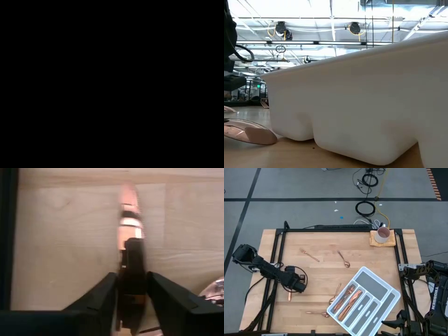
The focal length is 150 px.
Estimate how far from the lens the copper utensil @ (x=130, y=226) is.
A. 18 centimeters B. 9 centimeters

B.

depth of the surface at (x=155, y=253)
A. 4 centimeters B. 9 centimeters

B.

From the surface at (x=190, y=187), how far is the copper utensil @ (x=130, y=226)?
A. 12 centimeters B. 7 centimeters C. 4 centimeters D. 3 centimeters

C.

